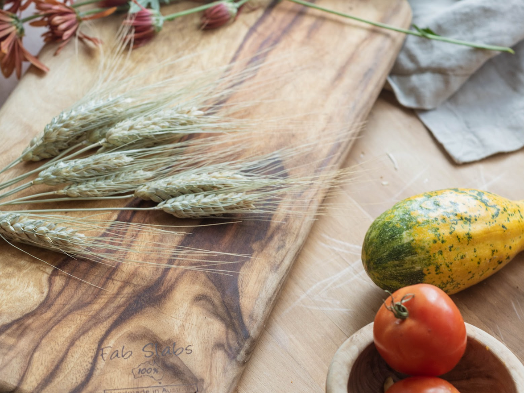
Which one is more in the foreground, the wheat ear @ (190, 184) or the flower stem @ (394, 28)?
=> The wheat ear.
Can I get the width of the wheat ear @ (190, 184)?
=> 0.5 inches.
Next: overall length of the wheat ear @ (190, 184).
=> 3.4 inches.
